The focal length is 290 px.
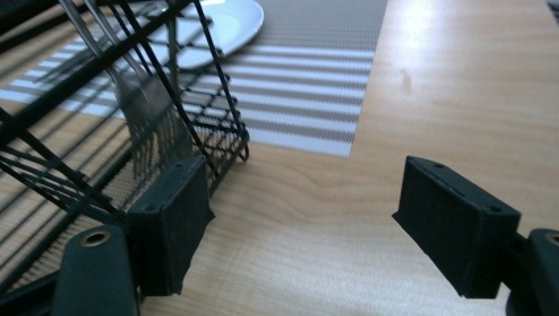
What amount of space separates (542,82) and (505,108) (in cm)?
4.9

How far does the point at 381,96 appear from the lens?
0.255 metres

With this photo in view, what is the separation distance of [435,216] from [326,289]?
0.318 ft

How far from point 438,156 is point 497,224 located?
0.155 m

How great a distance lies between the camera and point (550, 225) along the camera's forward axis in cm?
16.4

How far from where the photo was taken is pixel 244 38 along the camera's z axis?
0.325 meters

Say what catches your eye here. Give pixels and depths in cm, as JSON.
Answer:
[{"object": "fork", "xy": [141, 112], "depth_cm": 16.9}]

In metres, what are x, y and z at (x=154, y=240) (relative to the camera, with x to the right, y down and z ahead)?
(-0.029, 0.019, 0.067)

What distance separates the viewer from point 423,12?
343mm

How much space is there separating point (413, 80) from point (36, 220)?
335 millimetres

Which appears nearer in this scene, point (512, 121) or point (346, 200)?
point (346, 200)

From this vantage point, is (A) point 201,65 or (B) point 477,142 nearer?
(B) point 477,142

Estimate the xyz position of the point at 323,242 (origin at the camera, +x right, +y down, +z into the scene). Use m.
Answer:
(0.028, 0.052, 0.176)

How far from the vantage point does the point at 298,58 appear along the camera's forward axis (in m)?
0.314

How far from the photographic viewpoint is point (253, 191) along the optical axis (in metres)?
0.208

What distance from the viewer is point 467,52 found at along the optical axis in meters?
0.281

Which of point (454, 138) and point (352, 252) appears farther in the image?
point (454, 138)

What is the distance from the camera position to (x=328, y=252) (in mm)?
172
